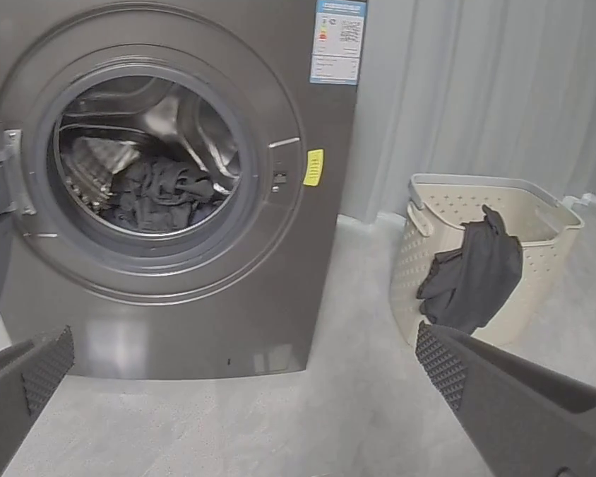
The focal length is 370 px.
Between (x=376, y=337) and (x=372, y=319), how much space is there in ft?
0.206

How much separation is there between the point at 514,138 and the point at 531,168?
0.260m

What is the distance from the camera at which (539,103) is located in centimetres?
133.8

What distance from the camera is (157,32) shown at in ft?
1.235

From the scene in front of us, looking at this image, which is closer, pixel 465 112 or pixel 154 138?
pixel 154 138

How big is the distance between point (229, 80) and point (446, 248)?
1.760ft

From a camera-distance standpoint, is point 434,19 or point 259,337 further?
point 434,19

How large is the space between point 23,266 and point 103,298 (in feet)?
0.470

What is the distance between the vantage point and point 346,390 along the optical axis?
79.0cm

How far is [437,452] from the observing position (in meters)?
0.679

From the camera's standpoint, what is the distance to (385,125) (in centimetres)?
114.5

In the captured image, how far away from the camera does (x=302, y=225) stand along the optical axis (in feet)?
1.893

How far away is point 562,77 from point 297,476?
1.628 metres

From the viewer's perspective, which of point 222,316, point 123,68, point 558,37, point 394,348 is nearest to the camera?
point 123,68

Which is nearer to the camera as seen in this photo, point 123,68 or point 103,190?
point 123,68

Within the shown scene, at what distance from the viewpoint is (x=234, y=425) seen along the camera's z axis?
2.246ft

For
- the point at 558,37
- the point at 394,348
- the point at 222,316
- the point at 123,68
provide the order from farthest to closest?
the point at 558,37
the point at 394,348
the point at 222,316
the point at 123,68

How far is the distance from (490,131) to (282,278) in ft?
3.830

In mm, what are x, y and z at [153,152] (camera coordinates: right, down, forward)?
(-311, -179, 733)

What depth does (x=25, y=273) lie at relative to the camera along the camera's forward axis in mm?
513

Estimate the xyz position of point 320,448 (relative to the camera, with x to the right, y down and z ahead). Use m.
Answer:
(0.050, 0.395, 0.672)

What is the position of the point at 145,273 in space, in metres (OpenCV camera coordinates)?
(-0.241, 0.064, 0.564)

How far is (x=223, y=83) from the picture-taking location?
43.5 centimetres
